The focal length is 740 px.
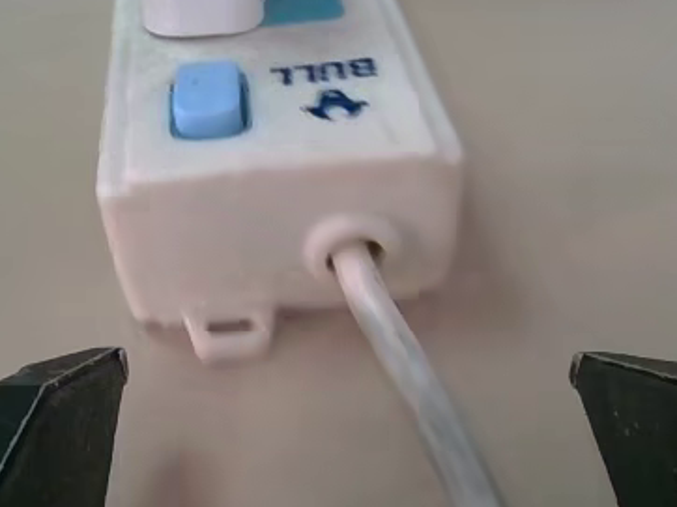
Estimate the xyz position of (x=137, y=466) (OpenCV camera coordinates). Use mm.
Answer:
(-31, 33, 111)

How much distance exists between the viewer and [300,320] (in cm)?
13.5

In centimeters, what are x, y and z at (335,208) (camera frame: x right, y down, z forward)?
(-0.1, -0.7, 11.7)

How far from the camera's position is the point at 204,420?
0.385 feet

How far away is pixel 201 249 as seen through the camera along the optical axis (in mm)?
117

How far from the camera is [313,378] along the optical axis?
0.409ft

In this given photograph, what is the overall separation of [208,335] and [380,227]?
0.035 metres

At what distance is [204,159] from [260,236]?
0.050ft

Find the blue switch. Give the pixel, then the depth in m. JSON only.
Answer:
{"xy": [202, 101], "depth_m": 0.117}

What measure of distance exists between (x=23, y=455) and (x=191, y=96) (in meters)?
0.070

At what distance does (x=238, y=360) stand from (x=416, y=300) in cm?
3.5

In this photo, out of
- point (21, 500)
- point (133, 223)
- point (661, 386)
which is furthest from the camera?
point (133, 223)

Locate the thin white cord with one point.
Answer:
(440, 416)

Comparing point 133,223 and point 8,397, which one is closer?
point 8,397

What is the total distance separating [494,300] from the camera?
135 mm

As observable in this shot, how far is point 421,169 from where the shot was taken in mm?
115

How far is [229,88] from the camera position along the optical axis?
0.395 ft

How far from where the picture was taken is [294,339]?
5.17 inches

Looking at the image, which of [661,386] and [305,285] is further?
[305,285]
